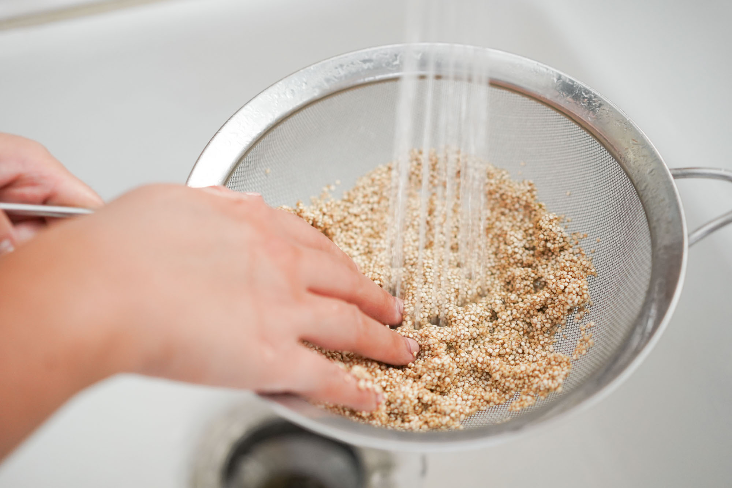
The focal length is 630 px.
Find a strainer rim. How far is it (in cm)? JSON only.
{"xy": [538, 91], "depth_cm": 27.0}
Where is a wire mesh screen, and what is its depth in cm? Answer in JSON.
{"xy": [511, 149], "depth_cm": 30.2}
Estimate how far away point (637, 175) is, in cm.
24.0
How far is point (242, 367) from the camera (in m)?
0.18
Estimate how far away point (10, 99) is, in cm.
36.6
